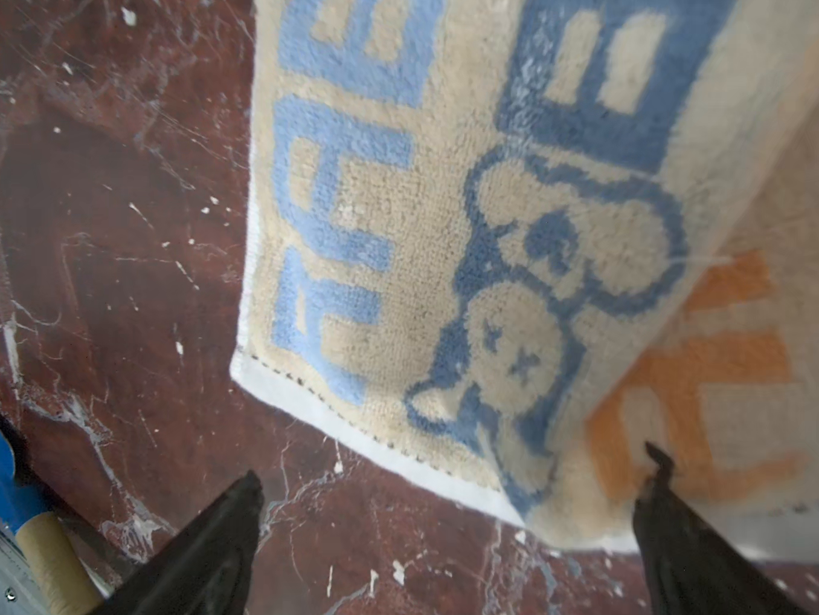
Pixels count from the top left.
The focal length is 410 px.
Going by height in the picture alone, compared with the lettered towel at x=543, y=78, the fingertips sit lower.
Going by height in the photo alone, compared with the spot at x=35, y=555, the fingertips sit higher.
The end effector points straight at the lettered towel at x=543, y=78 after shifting 2.3 cm to the right and 8.1 cm up.
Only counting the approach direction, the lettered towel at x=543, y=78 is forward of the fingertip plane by 3.3 cm.
